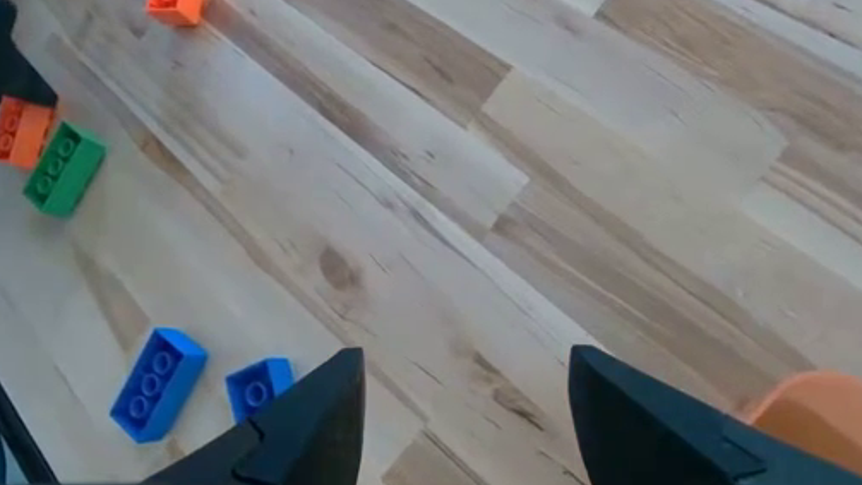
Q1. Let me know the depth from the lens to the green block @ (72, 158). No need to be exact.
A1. 40 cm

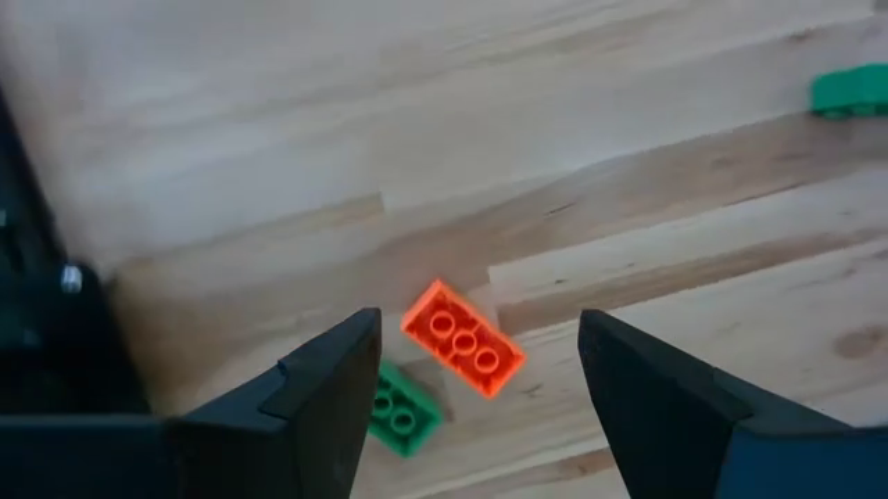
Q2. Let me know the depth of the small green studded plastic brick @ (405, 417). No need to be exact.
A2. 26 cm

